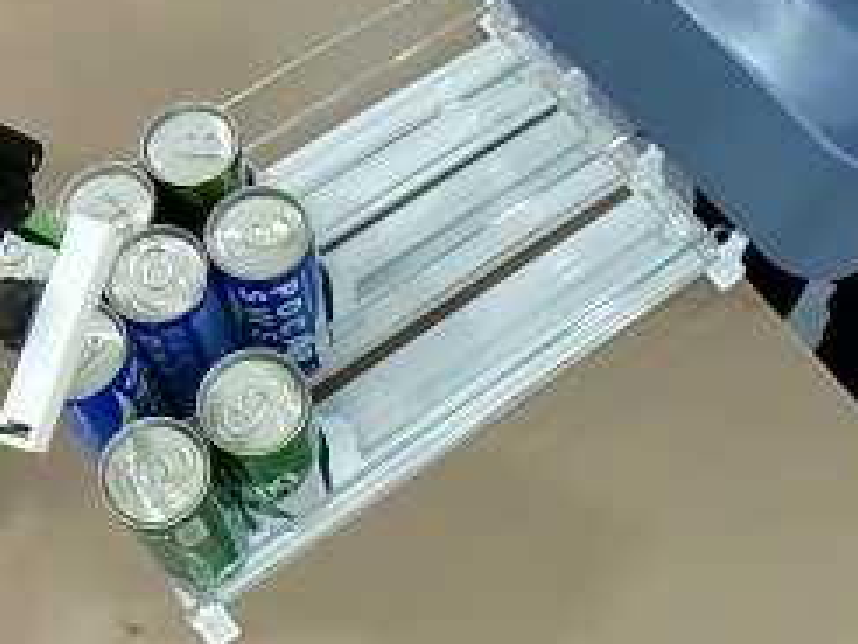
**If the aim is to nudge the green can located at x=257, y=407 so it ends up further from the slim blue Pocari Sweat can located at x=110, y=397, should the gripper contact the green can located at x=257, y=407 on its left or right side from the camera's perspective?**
left

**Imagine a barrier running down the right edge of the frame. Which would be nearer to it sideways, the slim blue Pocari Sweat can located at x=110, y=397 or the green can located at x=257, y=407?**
the green can

